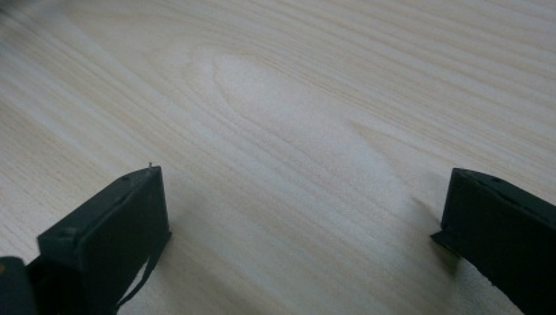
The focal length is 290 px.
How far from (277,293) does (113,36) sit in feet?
0.45

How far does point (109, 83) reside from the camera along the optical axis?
128 mm

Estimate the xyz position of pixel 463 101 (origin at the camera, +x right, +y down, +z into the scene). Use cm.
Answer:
(7.6, -2.3, 11.5)

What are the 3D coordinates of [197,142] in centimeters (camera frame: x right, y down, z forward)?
(-3.2, -0.6, 11.6)

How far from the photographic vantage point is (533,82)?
11.6cm

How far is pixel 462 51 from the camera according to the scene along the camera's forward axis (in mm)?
124

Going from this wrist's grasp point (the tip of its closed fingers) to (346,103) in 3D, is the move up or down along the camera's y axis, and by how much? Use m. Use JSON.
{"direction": "up", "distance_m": 0.029}

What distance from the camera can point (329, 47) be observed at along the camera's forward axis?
5.06 inches

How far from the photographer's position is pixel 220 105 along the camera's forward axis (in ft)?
0.40

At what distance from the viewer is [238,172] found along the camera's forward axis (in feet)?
0.36

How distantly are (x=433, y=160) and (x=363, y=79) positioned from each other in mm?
44

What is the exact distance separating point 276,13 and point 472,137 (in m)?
0.10

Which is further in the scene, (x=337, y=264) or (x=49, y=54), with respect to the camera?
(x=49, y=54)

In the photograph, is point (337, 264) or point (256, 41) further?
point (256, 41)

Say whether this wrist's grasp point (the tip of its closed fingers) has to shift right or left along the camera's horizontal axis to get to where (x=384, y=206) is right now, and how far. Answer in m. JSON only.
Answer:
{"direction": "right", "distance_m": 0.029}

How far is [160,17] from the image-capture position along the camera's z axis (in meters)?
0.14

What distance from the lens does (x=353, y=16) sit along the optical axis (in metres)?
0.13

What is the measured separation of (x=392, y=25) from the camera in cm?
13.1

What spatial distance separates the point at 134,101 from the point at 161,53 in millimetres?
27

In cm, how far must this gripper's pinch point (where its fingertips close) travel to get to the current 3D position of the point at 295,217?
1.8

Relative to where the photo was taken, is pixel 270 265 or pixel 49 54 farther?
pixel 49 54

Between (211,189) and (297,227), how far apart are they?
0.115ft

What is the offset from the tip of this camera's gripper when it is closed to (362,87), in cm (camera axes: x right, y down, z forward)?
(2.7, -3.6, 0.8)

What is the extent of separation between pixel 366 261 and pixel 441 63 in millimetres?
90

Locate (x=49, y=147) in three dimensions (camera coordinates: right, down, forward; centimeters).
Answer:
(-9.6, -0.4, 11.9)
